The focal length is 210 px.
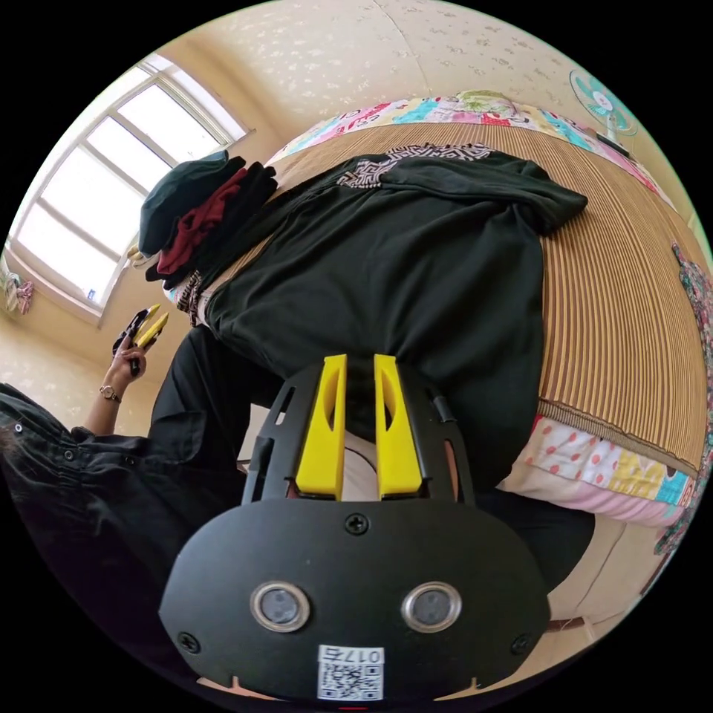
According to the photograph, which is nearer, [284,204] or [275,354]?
[275,354]

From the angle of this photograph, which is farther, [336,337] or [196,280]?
[196,280]

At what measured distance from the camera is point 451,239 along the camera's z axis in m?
0.23

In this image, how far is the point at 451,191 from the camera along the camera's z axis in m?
0.24

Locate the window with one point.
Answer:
(96, 215)

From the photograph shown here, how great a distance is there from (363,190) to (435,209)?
6.94 inches

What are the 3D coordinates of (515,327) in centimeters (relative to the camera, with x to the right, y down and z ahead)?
(16.5, -4.0, 18.0)

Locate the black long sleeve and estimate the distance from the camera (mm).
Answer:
[416,253], 240 mm

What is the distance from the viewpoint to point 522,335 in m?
0.18

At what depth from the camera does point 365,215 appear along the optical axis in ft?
0.98

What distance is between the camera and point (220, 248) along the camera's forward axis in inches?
20.50

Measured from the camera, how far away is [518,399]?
0.555ft

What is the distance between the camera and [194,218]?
42.4 cm

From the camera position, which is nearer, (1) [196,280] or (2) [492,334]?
(2) [492,334]

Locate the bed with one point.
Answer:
[595,464]

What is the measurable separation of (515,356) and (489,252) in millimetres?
133

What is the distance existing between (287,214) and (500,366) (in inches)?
21.81

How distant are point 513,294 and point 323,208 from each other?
15.81 inches

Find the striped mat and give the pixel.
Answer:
(616,313)

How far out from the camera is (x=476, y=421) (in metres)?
0.19

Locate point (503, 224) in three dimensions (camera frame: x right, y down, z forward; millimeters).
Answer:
(206, -197, 210)
